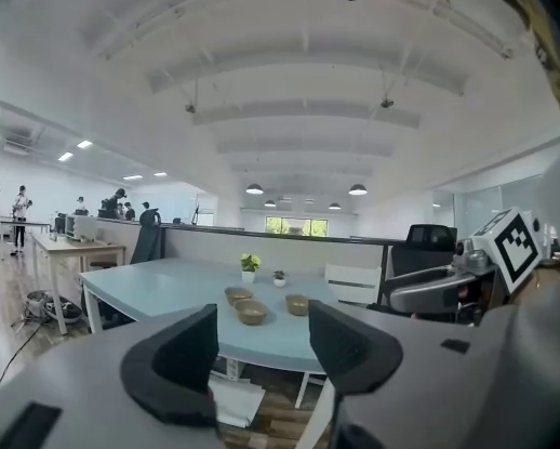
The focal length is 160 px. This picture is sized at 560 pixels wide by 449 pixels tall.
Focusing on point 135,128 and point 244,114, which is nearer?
point 135,128

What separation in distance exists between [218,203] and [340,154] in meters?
4.295

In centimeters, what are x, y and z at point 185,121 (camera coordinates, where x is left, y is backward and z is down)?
(227.0, -317.1, -253.8)

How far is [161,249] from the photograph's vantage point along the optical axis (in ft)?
4.039

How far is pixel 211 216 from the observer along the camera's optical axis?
5330mm

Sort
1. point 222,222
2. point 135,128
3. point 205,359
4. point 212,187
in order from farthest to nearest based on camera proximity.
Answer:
point 222,222, point 212,187, point 135,128, point 205,359

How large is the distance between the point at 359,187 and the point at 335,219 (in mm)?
1903

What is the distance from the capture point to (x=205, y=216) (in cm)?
522.3

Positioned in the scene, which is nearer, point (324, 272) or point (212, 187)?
point (324, 272)

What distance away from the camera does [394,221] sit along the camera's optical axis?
4.171m

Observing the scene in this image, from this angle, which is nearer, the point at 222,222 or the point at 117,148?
the point at 117,148

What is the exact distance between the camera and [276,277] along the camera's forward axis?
821 millimetres

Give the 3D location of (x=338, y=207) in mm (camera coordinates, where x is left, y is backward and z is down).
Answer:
(-2162, -5832, -624)

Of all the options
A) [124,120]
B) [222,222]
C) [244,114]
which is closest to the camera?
[124,120]

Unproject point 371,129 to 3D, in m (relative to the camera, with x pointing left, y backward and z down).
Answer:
(-2.247, -3.364, -2.261)

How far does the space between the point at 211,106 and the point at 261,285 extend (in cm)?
393.5

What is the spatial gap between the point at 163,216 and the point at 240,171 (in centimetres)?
306.1

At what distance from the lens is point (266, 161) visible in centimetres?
516.2

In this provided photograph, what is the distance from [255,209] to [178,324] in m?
6.352

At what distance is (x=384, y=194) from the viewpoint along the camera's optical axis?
4515mm

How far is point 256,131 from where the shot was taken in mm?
3897

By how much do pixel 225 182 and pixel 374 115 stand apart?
4.964 metres

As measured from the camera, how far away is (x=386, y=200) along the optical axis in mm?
4486
